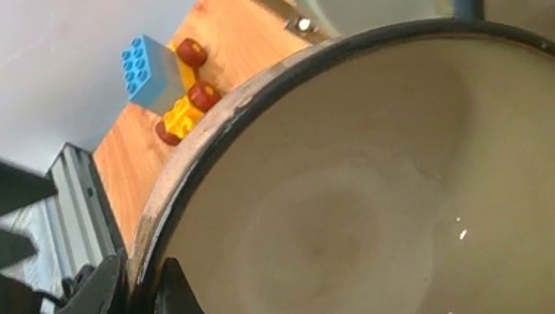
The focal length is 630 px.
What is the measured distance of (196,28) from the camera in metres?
0.631

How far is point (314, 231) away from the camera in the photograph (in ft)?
0.600

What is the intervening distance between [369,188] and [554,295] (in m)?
0.056

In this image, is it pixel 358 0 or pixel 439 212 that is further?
pixel 358 0

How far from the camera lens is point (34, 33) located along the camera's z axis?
0.660 meters

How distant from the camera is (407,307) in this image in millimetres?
191

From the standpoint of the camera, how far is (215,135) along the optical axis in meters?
0.122

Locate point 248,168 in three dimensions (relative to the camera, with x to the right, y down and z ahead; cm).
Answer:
(-0.8, 0.3, 16.4)

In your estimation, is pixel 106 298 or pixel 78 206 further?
pixel 78 206

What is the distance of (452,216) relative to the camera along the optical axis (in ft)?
0.621

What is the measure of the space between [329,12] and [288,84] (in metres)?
0.153

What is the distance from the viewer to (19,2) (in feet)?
2.090

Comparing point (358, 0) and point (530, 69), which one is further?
point (358, 0)

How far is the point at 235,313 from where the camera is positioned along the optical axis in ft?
0.573

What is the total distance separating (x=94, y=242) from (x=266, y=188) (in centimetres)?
49.3

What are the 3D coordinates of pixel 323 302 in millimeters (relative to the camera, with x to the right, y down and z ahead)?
(13, 42, 186)

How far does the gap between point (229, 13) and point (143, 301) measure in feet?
1.660

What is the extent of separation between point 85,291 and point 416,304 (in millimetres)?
111

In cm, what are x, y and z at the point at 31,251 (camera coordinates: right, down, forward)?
(-11.8, 4.6, 28.8)

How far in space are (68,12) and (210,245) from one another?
57.2 cm

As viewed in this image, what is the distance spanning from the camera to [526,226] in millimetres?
185

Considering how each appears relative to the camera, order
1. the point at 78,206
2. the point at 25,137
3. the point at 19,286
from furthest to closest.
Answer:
the point at 25,137
the point at 78,206
the point at 19,286

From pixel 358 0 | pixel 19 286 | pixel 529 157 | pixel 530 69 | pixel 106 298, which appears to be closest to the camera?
pixel 106 298
